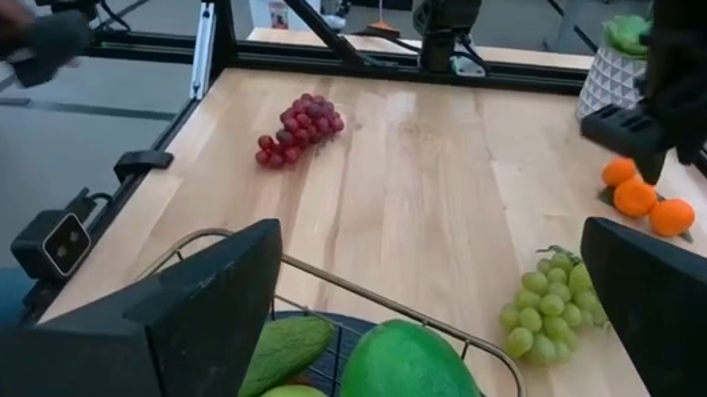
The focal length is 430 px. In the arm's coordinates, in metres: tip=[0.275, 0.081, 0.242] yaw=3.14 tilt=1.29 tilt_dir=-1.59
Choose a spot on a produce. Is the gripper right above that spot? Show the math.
Produce: pixel (404, 364)
Where the gripper would land: below the picture
Offset right in the picture: about 0.002 m
Offset up in the picture: about 0.029 m
Picture right, in the arm's axes = (cos(yaw), sin(yaw)) = (cos(3.14), sin(3.14)) = (-1.000, 0.002)
Picture up, in the arm's axes = (-sin(yaw), cos(yaw)) = (-0.002, -1.000)
Move = offset right * picture right + offset up * picture up = 0.002 * (-1.000, 0.002) + 0.029 * (-0.002, -1.000) = (-0.002, -0.029) m
Goal = tip + move = (0.275, 0.081) + (-0.002, -0.029) = (0.273, 0.052) m
Distance to move = sqrt((-0.002)^2 + (-0.029)^2) = 0.029 m
Lined up (within 0.02 m)? 0.029 >= 0.02, so no
